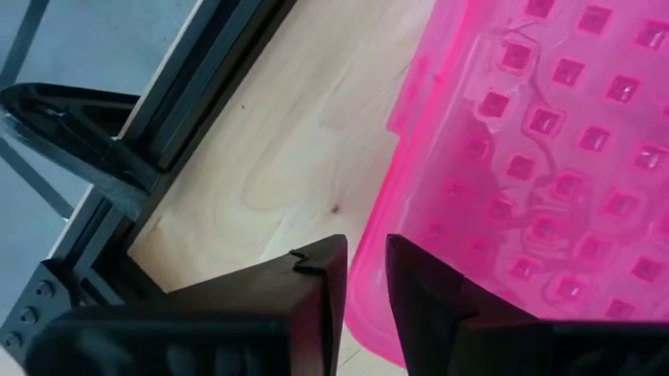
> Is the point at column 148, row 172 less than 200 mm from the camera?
yes
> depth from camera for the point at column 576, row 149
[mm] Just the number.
111
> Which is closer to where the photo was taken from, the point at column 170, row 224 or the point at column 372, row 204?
point at column 372, row 204
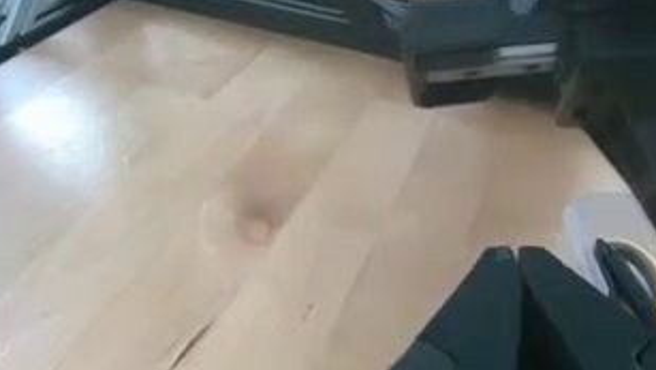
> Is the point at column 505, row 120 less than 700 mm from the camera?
yes
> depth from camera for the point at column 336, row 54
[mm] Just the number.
518
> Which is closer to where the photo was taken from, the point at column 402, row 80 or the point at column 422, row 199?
point at column 422, row 199
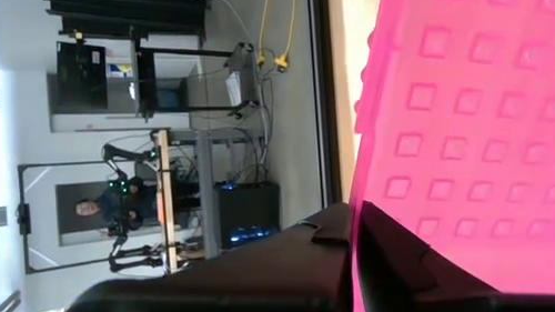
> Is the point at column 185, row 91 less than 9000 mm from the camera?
yes
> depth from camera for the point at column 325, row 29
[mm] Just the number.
407
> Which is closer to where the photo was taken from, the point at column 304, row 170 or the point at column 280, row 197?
point at column 304, row 170
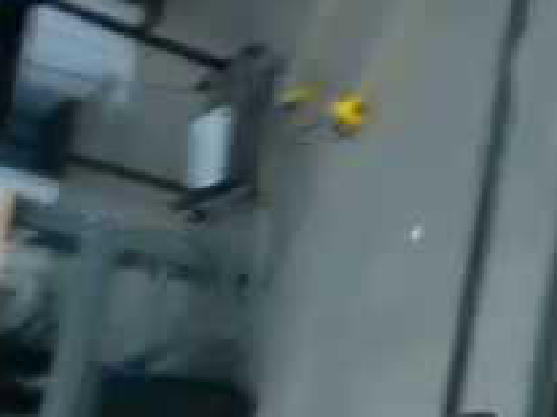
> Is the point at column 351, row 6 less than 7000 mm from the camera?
yes
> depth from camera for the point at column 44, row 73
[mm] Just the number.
4234
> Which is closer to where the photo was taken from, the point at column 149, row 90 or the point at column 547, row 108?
point at column 547, row 108
